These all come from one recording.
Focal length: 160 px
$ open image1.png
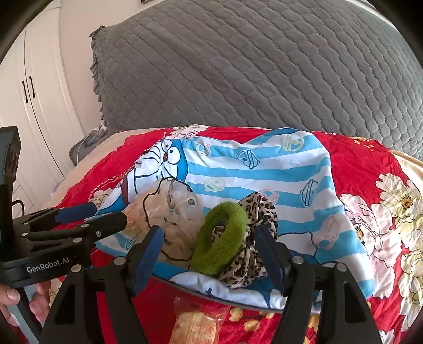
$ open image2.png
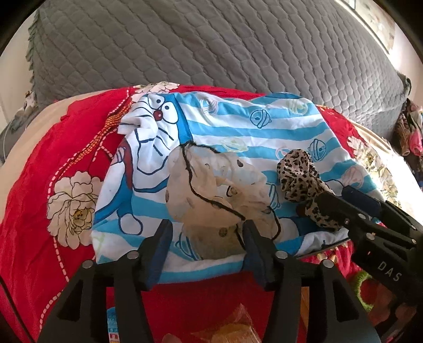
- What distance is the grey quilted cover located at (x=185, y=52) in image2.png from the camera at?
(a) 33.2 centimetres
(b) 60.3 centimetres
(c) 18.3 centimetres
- a
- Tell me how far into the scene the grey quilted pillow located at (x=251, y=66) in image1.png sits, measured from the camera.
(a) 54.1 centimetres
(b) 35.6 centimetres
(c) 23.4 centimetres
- b
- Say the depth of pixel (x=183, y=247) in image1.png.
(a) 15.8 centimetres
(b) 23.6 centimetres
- a
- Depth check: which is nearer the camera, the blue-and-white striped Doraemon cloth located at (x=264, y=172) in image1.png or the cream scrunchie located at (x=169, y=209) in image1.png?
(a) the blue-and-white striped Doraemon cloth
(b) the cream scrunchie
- b
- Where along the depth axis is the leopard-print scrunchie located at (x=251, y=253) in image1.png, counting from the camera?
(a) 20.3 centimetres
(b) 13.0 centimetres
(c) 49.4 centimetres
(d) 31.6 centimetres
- b
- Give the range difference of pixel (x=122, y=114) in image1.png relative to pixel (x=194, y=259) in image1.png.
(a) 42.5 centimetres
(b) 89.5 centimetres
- a
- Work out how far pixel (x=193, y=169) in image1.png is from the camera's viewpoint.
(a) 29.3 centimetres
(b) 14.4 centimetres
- a
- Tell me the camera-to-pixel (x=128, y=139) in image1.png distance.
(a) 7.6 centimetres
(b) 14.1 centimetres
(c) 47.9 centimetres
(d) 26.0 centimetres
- c
